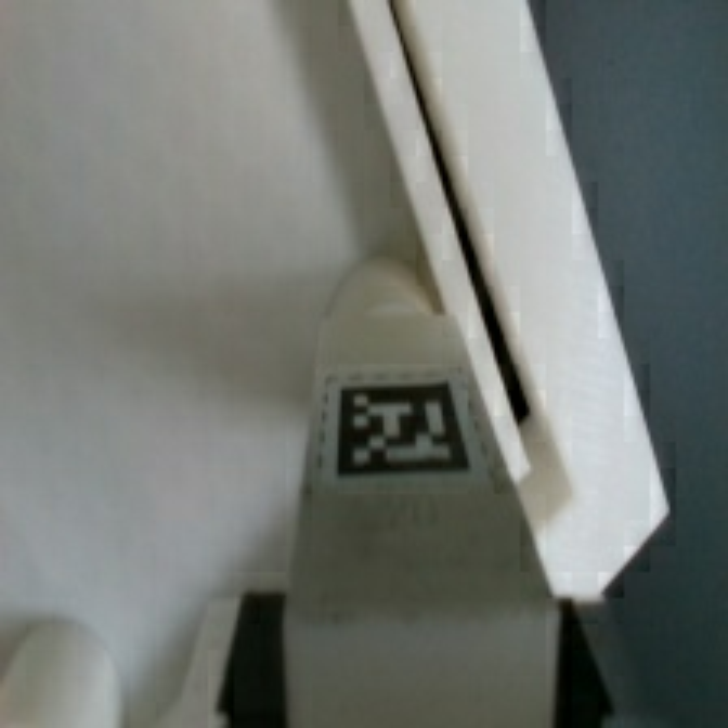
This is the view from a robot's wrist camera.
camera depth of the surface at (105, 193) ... 0.13 meters
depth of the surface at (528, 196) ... 0.11 meters
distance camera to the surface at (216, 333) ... 0.14 meters
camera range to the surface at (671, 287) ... 0.15 meters
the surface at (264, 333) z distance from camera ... 0.14 meters
